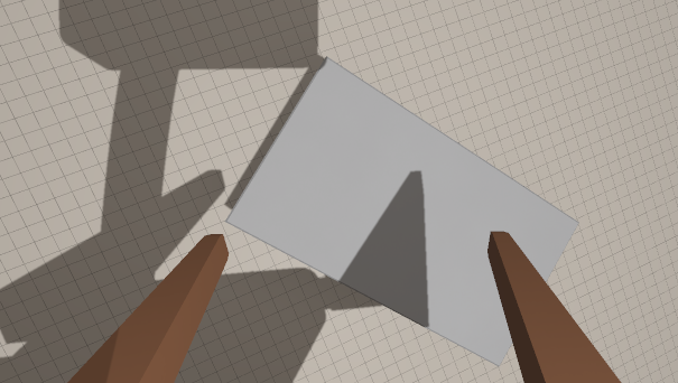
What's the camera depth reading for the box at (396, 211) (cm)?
Around 19.6cm.

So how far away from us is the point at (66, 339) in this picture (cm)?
It's 21.7cm away.

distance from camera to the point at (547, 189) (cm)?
Roughly 23.5cm from the viewpoint.

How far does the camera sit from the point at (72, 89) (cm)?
I'd estimate 20.6cm.

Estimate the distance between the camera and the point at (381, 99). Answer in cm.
Approximately 19.0cm.

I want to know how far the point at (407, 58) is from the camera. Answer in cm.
The camera is 22.0cm from the point at (407, 58).

